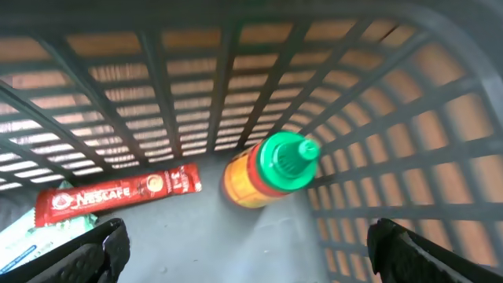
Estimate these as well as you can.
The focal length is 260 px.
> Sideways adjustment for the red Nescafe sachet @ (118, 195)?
5.3 in left.
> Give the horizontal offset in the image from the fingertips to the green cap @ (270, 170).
0.5 in right.
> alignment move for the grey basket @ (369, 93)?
3.3 in right / 0.9 in up.
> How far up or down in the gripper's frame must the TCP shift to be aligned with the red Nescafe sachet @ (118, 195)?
3.5 in down.
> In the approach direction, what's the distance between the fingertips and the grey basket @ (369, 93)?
4.2 in.
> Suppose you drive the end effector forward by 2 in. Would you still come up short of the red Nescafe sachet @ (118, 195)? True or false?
True.
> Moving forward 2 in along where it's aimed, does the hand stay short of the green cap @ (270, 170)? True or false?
True.
